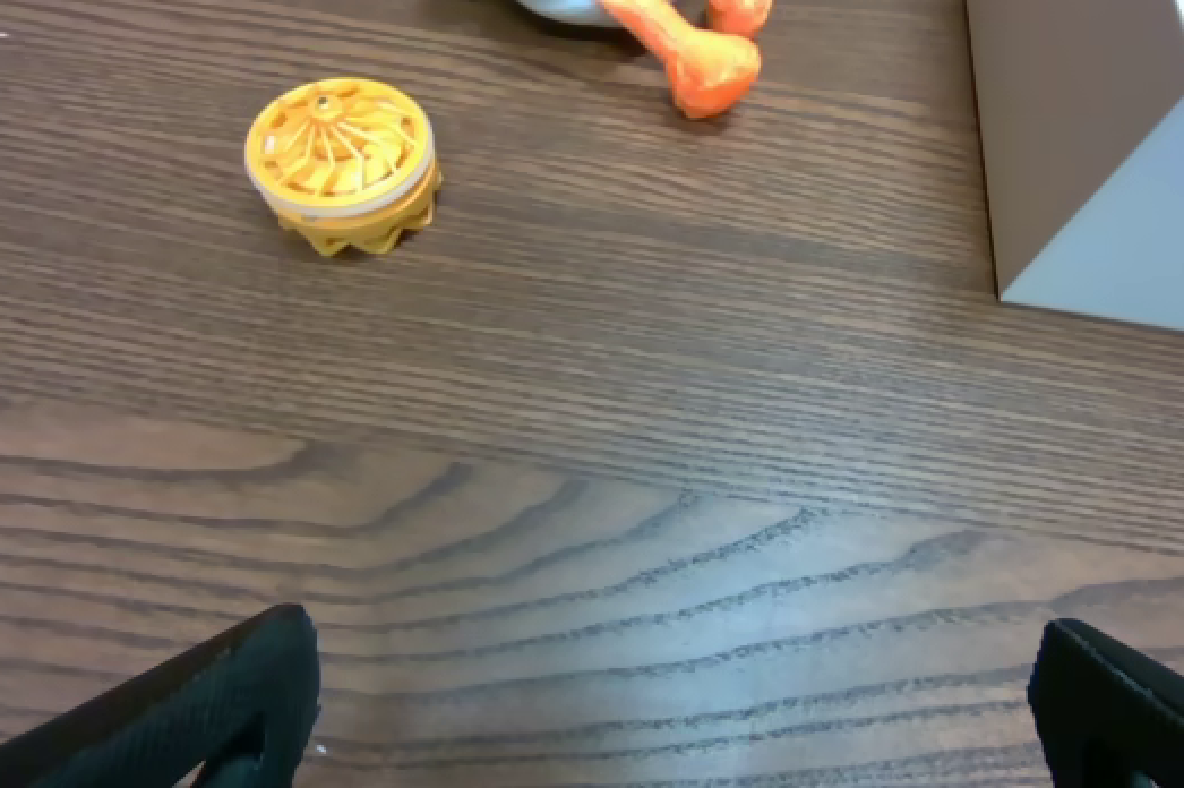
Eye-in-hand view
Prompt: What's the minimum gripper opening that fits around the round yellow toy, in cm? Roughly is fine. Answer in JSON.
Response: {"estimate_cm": 5}

